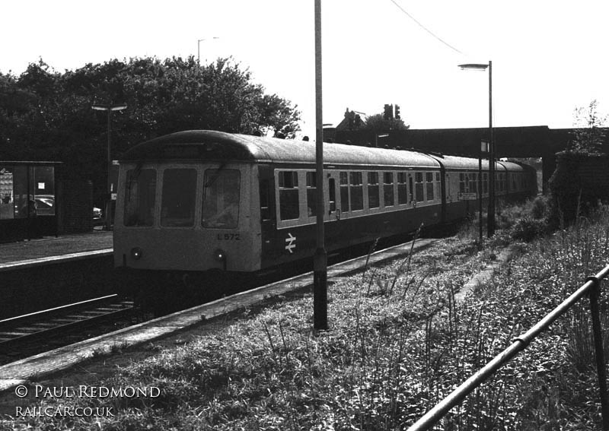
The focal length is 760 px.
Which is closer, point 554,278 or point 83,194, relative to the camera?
point 554,278

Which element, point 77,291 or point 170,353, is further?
point 77,291

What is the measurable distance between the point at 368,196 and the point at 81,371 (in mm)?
11985

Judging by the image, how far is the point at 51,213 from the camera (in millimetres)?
23469

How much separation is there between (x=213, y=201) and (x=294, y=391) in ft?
23.2

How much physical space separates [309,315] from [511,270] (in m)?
4.26

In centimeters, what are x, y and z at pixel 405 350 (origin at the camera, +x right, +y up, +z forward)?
(93, -125, 702)

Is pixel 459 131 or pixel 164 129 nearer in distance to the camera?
pixel 164 129

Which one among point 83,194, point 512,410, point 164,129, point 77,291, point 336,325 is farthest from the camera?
point 164,129

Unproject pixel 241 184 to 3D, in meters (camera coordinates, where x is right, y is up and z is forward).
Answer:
(-1.05, 0.52, 12.70)

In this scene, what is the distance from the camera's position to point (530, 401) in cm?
548

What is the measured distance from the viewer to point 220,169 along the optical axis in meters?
12.8

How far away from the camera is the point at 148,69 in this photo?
5275cm

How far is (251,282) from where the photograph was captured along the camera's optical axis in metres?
13.7

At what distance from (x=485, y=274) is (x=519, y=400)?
8559 millimetres

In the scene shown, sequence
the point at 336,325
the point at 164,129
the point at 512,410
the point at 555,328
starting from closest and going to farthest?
the point at 512,410
the point at 555,328
the point at 336,325
the point at 164,129

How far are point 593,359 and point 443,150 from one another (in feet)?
204

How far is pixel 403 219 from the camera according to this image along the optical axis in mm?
22375

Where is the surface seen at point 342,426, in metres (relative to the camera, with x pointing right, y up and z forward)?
(0.26, -1.41, 5.07)

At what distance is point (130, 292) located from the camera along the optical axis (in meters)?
13.5

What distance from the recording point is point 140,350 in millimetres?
8883

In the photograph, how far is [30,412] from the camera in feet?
20.4

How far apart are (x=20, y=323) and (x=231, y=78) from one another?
117ft
